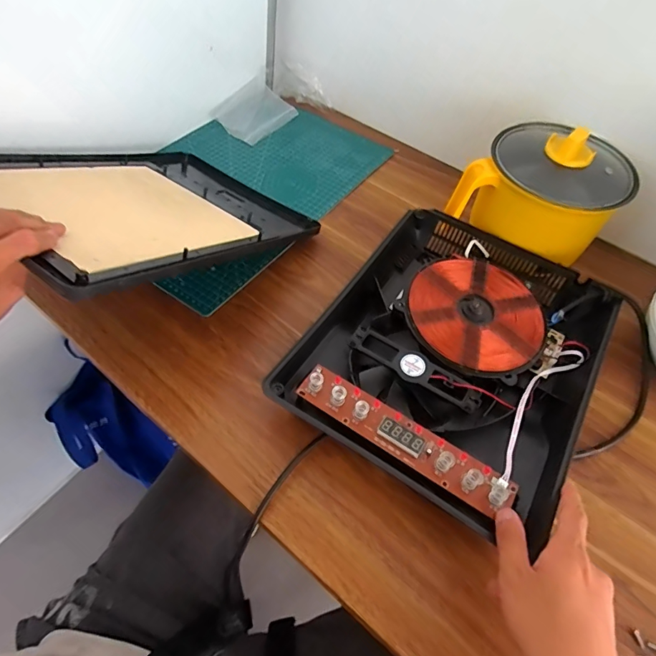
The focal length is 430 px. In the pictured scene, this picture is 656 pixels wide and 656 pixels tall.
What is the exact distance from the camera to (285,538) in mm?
383

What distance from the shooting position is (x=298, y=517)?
392mm

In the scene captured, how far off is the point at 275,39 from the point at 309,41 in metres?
0.08

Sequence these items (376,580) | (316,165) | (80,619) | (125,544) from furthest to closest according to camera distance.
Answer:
(316,165) > (125,544) > (80,619) > (376,580)

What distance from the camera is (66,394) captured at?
892 millimetres

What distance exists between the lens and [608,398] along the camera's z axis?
471 mm

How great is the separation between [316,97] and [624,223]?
1.785 ft

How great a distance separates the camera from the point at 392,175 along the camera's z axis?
704mm

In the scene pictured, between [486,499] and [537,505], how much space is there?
5.0cm

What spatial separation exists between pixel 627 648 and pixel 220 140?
81.4 centimetres

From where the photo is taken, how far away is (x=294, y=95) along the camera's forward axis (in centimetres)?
80.7

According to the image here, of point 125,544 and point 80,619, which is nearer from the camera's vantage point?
point 80,619

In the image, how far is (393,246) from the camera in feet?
1.75

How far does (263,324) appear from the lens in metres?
0.52

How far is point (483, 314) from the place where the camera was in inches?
18.65

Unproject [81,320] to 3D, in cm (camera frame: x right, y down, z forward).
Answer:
(-28.0, -0.9, 48.5)

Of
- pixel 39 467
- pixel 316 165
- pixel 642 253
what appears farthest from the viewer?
pixel 39 467

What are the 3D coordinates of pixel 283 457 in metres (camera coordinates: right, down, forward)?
(-0.044, 0.129, 0.424)

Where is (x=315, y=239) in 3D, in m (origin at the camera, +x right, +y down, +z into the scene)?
(-0.018, -0.124, 0.602)

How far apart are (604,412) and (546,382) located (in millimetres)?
68

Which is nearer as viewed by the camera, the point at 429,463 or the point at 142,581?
the point at 429,463

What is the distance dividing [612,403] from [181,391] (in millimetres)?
472
